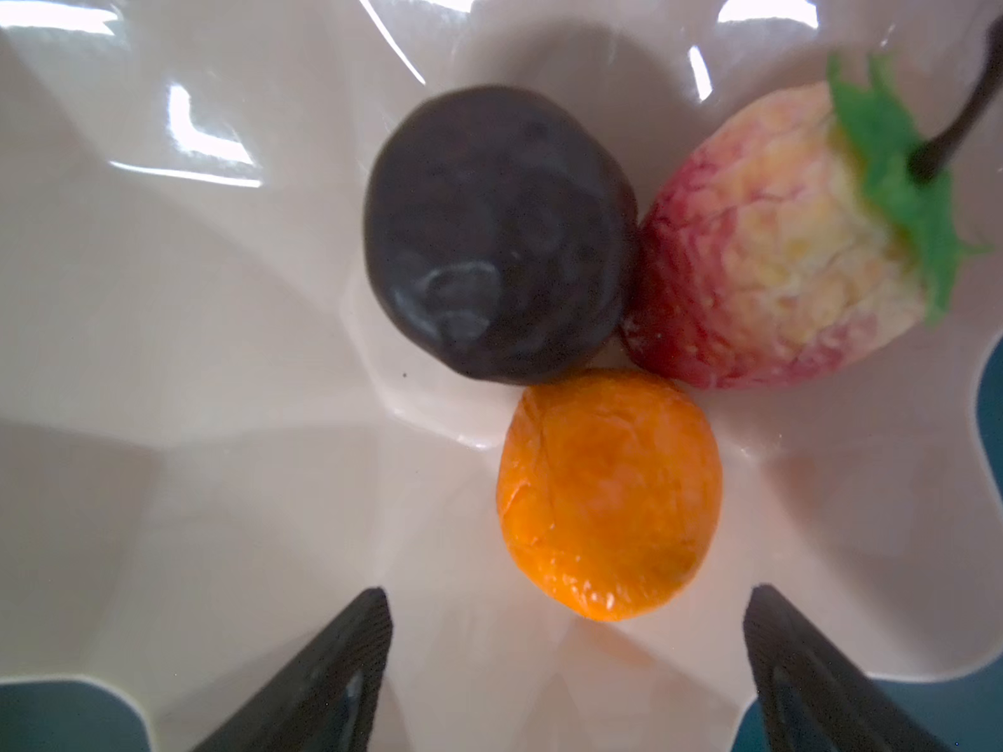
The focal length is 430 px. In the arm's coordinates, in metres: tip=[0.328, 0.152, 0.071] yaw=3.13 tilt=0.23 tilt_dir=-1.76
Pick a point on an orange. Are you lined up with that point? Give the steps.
Orange: pixel (608, 483)
Where the gripper would land: (550, 601)
Offset right in the picture ≈ 0.014 m
Offset up in the picture ≈ 0.027 m
Picture right, in the arm's axes = (cos(yaw), sin(yaw)) = (cos(3.13), sin(3.13)) = (-1.000, 0.012)
Picture up, in the arm's axes = (-sin(yaw), cos(yaw)) = (-0.012, -1.000)
Move = offset right * picture right + offset up * picture up = 0.014 * (-1.000, 0.012) + 0.027 * (-0.012, -1.000) = (-0.014, -0.027) m
New position = tip + move = (0.328, 0.152) + (-0.014, -0.027) = (0.314, 0.125) m
Length of the move = sqrt((-0.014)^2 + (-0.027)^2) = 0.030 m
Lined up (within 0.02 m)? 0.030 >= 0.02, so no
